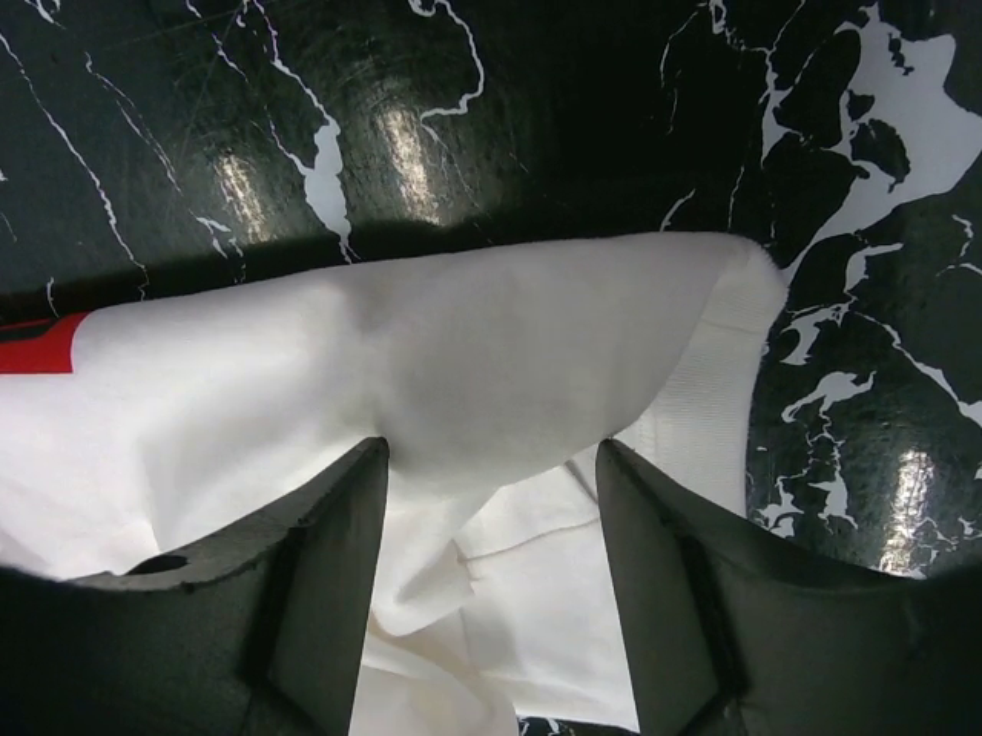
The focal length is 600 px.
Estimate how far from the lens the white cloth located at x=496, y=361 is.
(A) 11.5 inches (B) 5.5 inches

(B) 5.5 inches

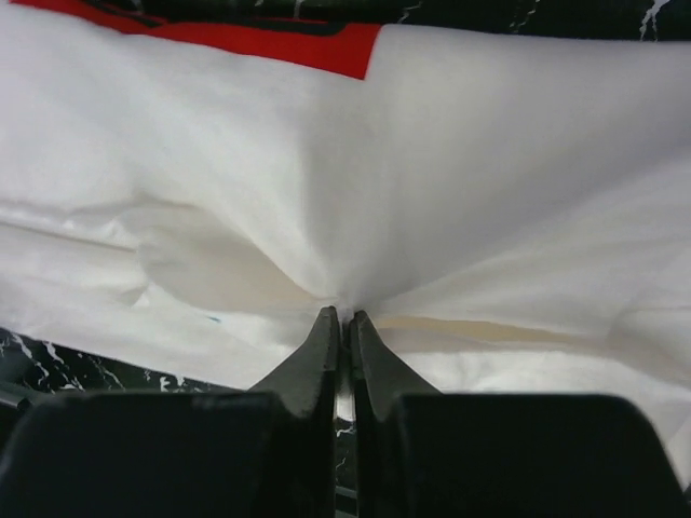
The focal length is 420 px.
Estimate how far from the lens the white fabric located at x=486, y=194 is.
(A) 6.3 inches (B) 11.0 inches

(A) 6.3 inches

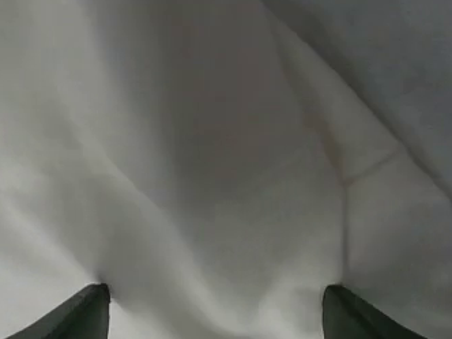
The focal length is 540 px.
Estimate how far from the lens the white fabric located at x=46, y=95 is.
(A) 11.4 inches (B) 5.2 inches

(B) 5.2 inches

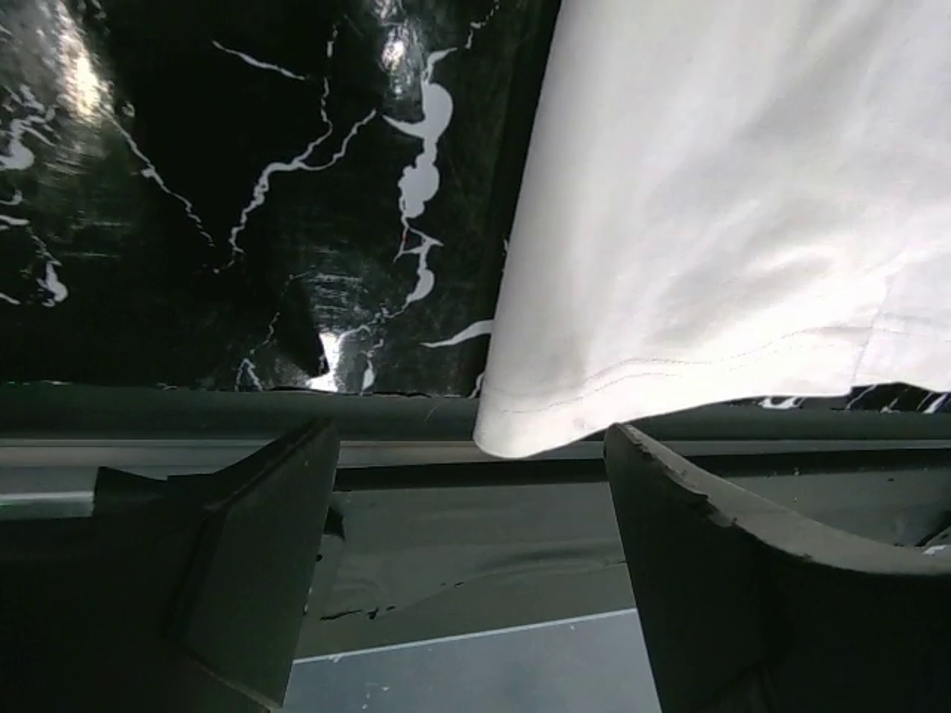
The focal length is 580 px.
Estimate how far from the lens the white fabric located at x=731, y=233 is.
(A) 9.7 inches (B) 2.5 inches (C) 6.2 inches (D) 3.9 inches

(C) 6.2 inches

